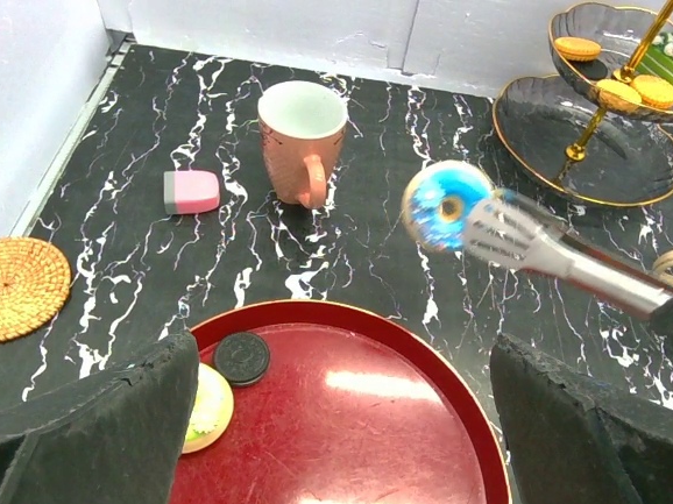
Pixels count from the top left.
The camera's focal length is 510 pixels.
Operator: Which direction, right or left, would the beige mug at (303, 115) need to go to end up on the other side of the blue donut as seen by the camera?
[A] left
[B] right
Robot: B
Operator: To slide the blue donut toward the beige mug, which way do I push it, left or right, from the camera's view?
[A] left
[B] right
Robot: A
